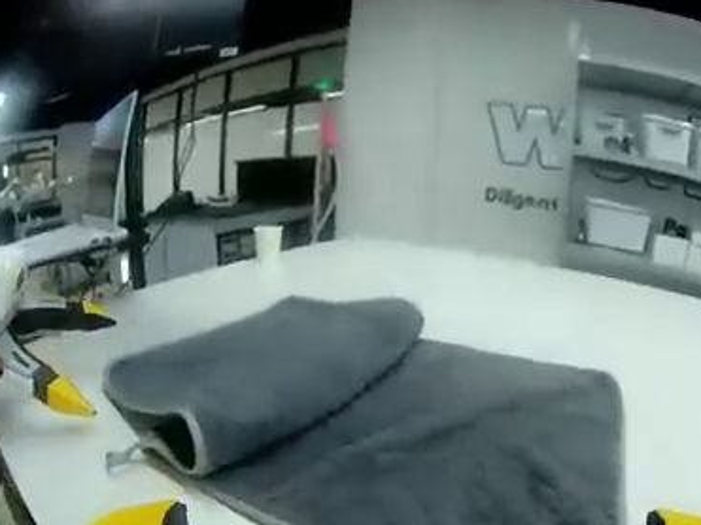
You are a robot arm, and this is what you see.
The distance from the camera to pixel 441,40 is 103 inches.
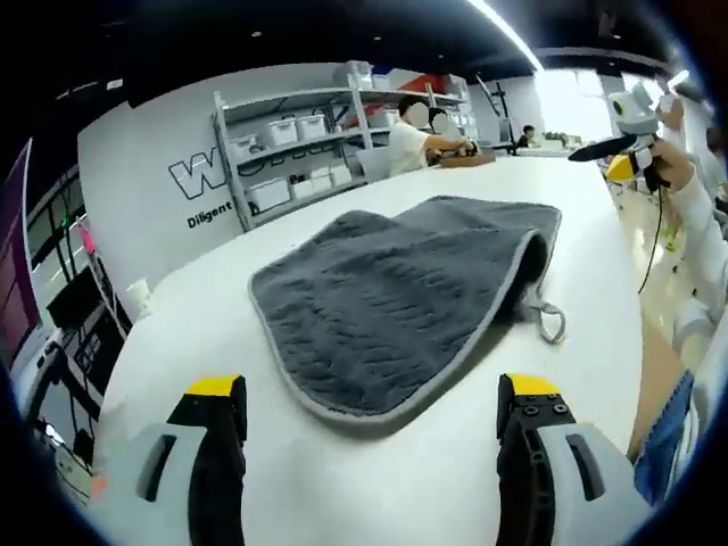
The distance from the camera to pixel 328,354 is 7 inches.
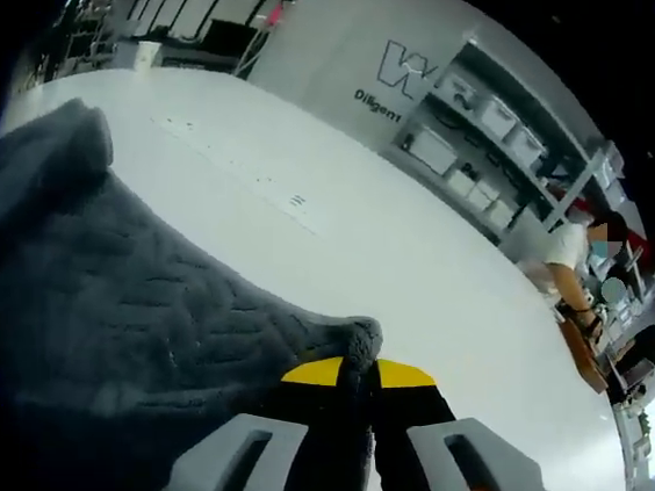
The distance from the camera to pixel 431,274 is 11 inches.
